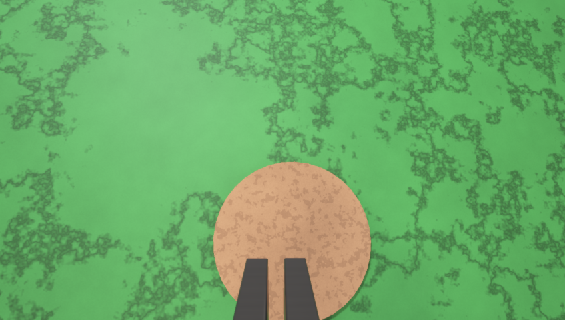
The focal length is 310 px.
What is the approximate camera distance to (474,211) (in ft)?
0.67

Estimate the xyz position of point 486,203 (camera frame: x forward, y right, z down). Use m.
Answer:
(0.206, 0.137, 0.029)

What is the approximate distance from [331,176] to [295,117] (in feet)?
0.15

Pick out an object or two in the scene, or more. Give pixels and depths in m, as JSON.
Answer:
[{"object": "coaster", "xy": [294, 228], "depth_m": 0.189}]

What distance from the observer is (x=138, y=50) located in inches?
8.33

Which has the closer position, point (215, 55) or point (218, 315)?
point (218, 315)

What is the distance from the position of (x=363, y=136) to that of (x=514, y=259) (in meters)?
0.12

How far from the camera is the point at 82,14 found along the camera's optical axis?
21.4 cm

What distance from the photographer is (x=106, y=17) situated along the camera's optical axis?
0.21 m

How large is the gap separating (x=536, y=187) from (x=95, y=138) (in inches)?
11.60

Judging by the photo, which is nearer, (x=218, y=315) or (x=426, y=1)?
(x=218, y=315)

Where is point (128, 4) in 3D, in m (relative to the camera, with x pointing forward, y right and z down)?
(0.219, -0.109, -0.110)

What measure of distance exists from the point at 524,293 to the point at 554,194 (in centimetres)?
7.1

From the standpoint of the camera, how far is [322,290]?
183mm

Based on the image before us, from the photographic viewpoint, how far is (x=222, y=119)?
0.20m

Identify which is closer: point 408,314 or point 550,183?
point 408,314

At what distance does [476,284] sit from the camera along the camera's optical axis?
0.19m

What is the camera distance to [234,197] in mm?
191
